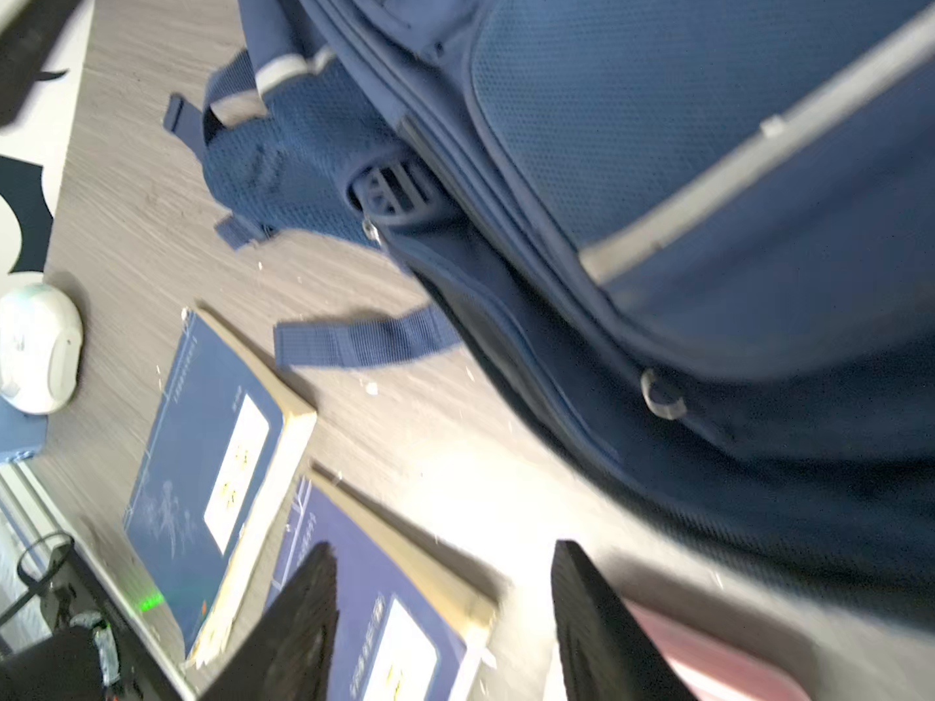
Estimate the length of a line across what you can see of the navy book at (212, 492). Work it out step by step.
True size ≈ 18.7 cm
Opposite edges: (174, 618), (254, 355)
Apparent size = √((254 − 174)² + (618 − 355)²) = 275 px
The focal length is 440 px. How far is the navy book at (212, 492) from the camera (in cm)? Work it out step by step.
Depth = focal length × true size / apparent size = 440 × 18.7 / 275 = 29.9 cm
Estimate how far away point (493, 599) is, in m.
0.214
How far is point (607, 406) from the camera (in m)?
0.143
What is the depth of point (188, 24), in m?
0.336
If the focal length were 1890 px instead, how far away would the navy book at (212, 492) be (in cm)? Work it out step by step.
Depth = focal length × true size / apparent size = 1890 × 18.7 / 275 = 128.5 cm
